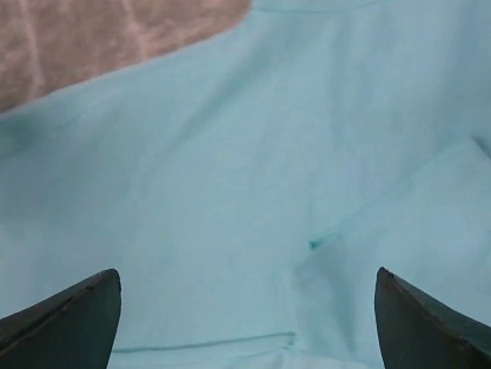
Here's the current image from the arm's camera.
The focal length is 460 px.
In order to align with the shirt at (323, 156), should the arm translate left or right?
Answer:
right
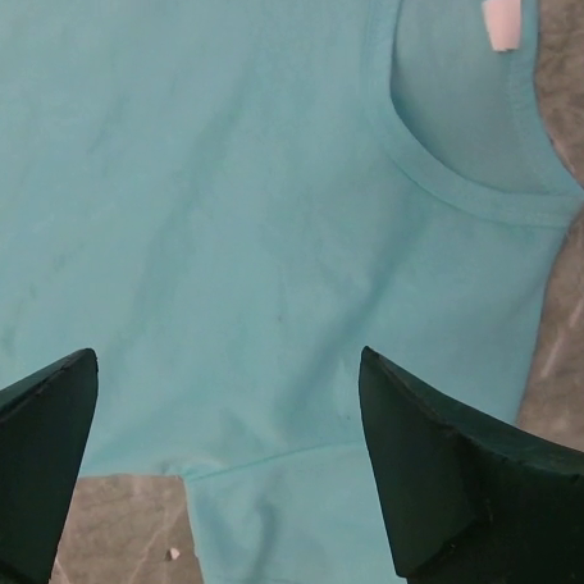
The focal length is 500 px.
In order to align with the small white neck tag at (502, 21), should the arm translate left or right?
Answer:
right
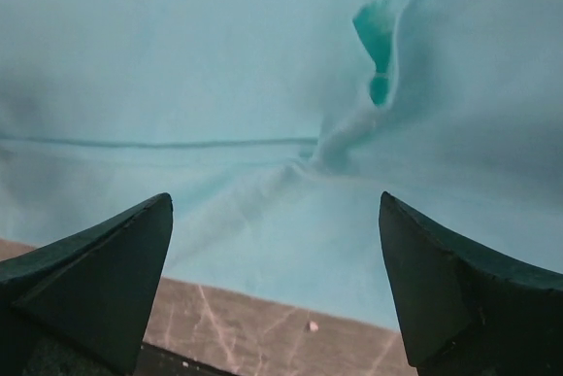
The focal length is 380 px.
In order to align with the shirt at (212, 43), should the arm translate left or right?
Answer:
left
